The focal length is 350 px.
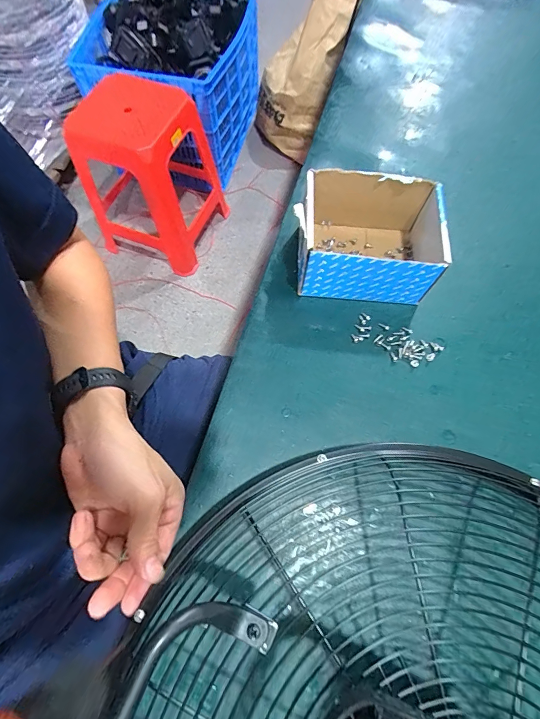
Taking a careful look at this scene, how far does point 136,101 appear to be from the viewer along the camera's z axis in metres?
0.971

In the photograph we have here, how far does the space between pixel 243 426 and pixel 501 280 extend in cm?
32.4

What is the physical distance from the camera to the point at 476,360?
1.169 feet

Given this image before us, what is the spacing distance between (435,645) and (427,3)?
91.7 centimetres

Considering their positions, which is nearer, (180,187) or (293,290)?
(293,290)

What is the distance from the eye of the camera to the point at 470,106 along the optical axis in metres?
0.520

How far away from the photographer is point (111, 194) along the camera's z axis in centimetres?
134.9

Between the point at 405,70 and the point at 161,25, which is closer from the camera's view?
the point at 405,70

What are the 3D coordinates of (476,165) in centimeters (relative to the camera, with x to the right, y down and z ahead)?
(27.2, -25.6, 46.4)

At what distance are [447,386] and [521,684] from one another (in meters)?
0.220

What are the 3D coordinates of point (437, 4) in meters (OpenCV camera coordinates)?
(0.285, -0.605, 0.602)

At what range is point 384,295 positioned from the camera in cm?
36.8

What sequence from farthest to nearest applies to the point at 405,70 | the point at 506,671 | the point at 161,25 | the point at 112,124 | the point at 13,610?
the point at 161,25, the point at 112,124, the point at 405,70, the point at 13,610, the point at 506,671

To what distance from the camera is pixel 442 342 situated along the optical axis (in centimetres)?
36.3

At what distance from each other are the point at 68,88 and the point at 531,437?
156.7cm

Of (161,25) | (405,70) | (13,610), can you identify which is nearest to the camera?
(13,610)

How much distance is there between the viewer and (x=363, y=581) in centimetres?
28.5

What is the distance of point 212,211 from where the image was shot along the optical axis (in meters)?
1.325

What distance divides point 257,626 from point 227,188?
153.5 centimetres

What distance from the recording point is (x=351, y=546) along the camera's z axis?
0.966 ft

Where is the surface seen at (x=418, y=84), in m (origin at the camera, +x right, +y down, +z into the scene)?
(0.216, -0.399, 0.513)

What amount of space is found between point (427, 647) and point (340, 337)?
0.262 metres

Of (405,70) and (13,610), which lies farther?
(405,70)
